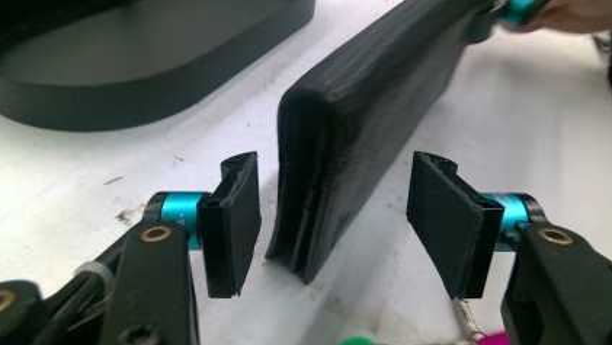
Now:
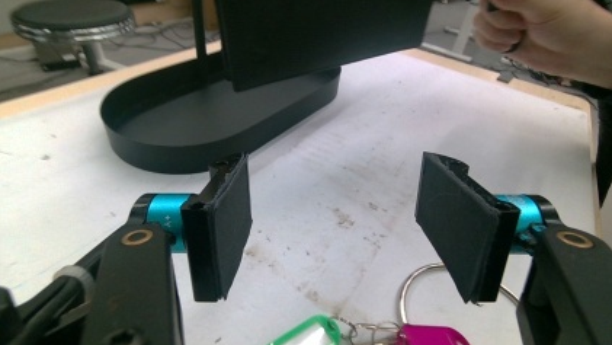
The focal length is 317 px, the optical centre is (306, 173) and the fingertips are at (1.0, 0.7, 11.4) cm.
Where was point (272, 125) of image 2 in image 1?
[237, 52]
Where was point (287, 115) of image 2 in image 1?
[256, 37]
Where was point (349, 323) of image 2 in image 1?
out of view
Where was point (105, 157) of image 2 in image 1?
out of view
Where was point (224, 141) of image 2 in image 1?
[170, 75]
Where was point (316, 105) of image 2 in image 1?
[292, 25]
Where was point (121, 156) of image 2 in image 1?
out of view
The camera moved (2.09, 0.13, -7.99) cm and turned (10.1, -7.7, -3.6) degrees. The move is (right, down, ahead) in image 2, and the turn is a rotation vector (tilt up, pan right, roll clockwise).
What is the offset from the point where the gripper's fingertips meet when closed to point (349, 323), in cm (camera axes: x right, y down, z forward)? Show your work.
Match in image 1: out of view, so can't triangulate
Depth by eye ≈ 17.1 cm
Right of the camera = (x − centre x) × depth ÷ focal length = (349 − 306) × 17.1 ÷ 317 = 2.3 cm
Down from the camera = (y − centre y) × depth ÷ focal length = (323 − 173) × 17.1 ÷ 317 = 8.1 cm
From the fingertips = (right, down, depth) − fingertips = (2.3, 8.1, 17.1) − (1.0, 0.7, 11.4) = (1.3, 7.4, 5.7) cm
Is that point where the fingertips would close? no
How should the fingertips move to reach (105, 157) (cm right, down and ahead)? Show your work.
Match in image 1: out of view, so can't triangulate
Depth by eye ≈ 27.8 cm
Right of the camera ≈ -17.9 cm
Down from the camera ≈ -1.3 cm
From the fingertips = (right, down, depth) − fingertips = (-17.9, -1.3, 27.8) − (1.0, 0.7, 11.4) = (-18.9, -2.0, 16.4) cm
Is that point where the fingertips would close? no
